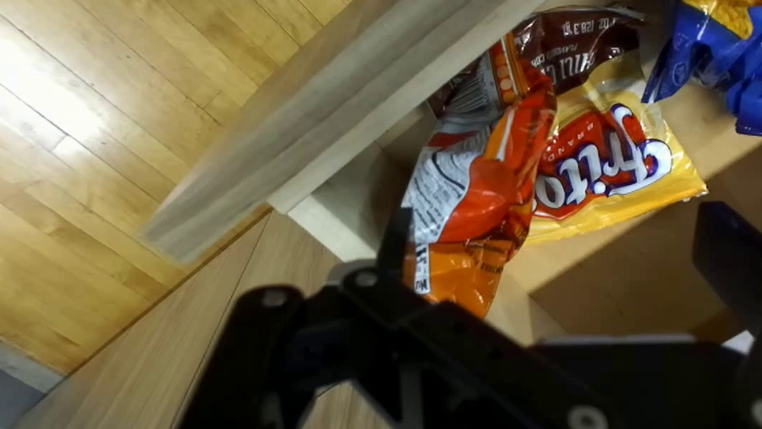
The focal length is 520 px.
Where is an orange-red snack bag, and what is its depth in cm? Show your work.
Pixel: (469, 194)
Opposite edges: (424, 149), (533, 190)
Apparent size = √((533 − 424)² + (190 − 149)²) = 116 px
Actual size ≈ 5.0 cm
Depth = focal length × actual size / apparent size = 520 × 5.0 / 116 = 22.4 cm
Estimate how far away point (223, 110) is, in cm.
98.5
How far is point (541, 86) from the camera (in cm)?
22.9
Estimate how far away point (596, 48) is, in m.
0.24
